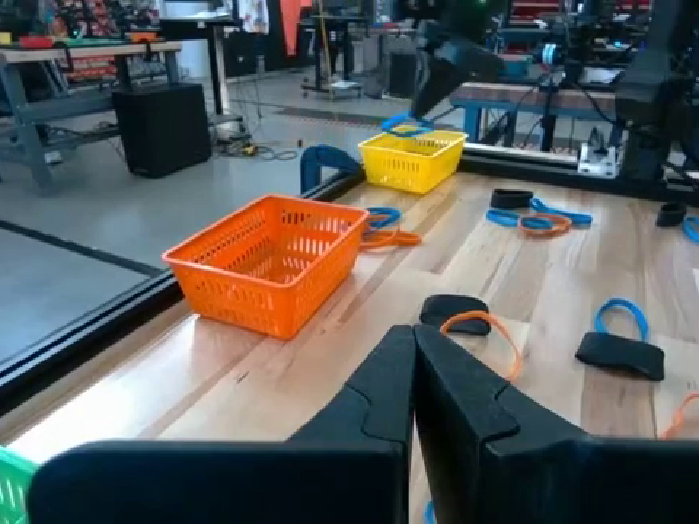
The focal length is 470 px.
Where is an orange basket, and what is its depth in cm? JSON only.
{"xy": [239, 277], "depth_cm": 32.5}
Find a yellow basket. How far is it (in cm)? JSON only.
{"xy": [409, 165], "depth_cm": 62.7}
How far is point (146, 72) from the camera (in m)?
3.58
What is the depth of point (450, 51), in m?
0.42
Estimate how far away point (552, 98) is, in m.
1.64
